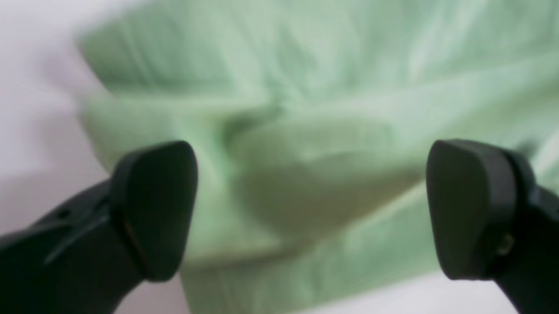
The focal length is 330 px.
Depth to the point at (143,236), please. Use cm.
Answer: About 7.7 cm.
Is the point at (52,75) less than 34 cm from the camera? Return a boolean.
Answer: True
Answer this for the image: the point at (487,264) closer to the camera than the point at (236,62)? Return a boolean.
Answer: True
Length of the straight line joining the point at (487,264) and the point at (173,23), in cm?
Answer: About 16.2 cm.
What is the distance between the point at (52,75) and the point at (377,254), measured point to point, in cm?
Answer: About 18.2 cm.
Depth of the point at (338,265) from the viewer, in cm?
Answer: About 16.0 cm.
